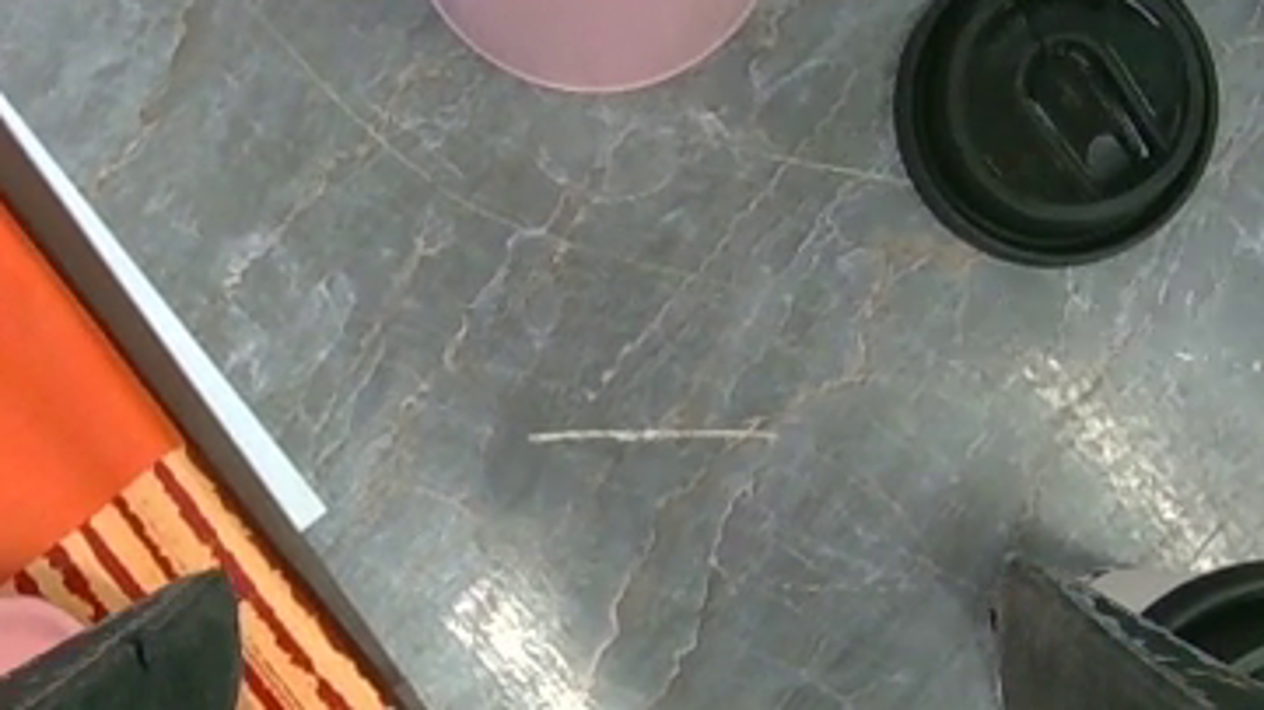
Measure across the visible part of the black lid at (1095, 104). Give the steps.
True size ≈ 8.5 cm
Edges: (898, 104), (1216, 104)
Apparent size = 1216 - 898 = 318 px
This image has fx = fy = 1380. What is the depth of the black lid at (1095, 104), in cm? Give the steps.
Depth = focal length * true size / apparent size = 1380 * 8.5 / 318 = 36.9 cm
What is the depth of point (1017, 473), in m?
0.390
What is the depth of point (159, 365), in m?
0.386
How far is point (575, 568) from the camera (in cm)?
38.9
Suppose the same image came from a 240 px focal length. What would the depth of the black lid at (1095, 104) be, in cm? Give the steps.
Depth = focal length * true size / apparent size = 240 * 8.5 / 318 = 6.4 cm
